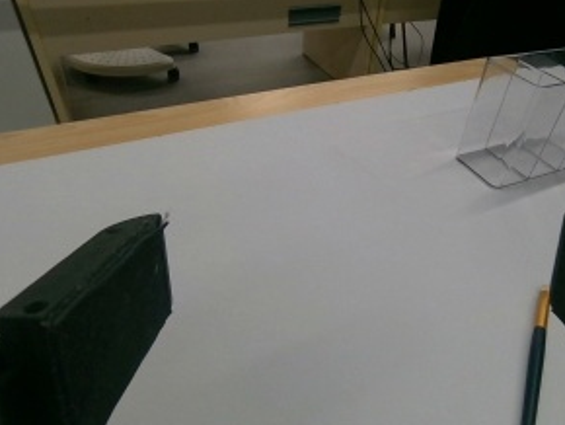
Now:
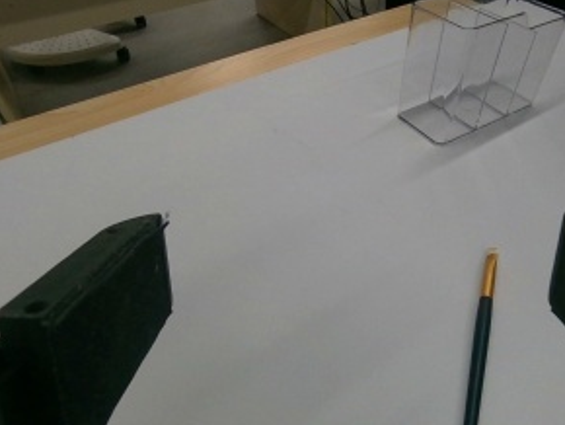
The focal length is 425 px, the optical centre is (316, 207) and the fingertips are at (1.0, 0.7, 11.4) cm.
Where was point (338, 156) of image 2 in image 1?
[398, 186]
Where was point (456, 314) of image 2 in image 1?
[511, 340]
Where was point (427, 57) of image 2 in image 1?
[490, 108]
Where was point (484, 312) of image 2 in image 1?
[538, 341]
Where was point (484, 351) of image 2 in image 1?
[539, 376]
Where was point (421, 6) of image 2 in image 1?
[495, 61]
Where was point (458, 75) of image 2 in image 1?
[520, 127]
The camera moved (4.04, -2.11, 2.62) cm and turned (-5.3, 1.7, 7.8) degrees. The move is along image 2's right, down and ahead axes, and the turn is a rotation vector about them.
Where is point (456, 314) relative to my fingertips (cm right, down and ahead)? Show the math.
Same point in image 1: (511, 340)
Lens distortion: small
Corrected for the turn = (511, 340) rotated by (5.3, -1.7, -7.8) degrees = (505, 271)
Shift in x = 505 - 456 = 49 px
Pixels from centre = 505 - 316 = 189 px
Depth = (focal length * move right - pixels from centre * move ahead) / shift = (425 * 4.04 - 189 * 2.62) / 49 = (1717 - 495.18) / 49 = 1221.82 / 49 = 24.9 cm
Right of the camera ≈ 8.3 cm
Down from the camera ≈ 6.4 cm
Offset = (right, down, depth) - fingertips = (8.3, 6.4, 24.9) - (1.0, 0.7, 11.4) = (7.3, 5.7, 13.5) cm
Is that point where the fingertips would close? no
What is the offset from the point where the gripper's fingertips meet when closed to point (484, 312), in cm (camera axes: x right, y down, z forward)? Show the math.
Same point in image 1: (538, 341)
Lens distortion: small
Corrected for the turn = (538, 341) rotated by (5.3, -1.7, -7.8) degrees = (531, 268)
Shift in x = 531 - 484 = 47 px
Pixels from centre = 531 - 316 = 215 px
Depth = (focal length * move right - pixels from centre * move ahead) / shift = (425 * 4.04 - 215 * 2.62) / 47 = (1717 - 563.3) / 47 = 1153.7 / 47 = 24.5 cm
Right of the camera = (x - centre x) * depth / focal length = (484 - 316) * 24.5 / 425 = 9.7 cm
Down from the camera = (y - centre y) * depth / focal length = (312 - 207) * 24.5 / 425 = 6.1 cm
Offset = (right, down, depth) - fingertips = (9.7, 6.1, 24.5) - (1.0, 0.7, 11.4) = (8.7, 5.4, 13.1) cm
Is that point where the fingertips would close? no
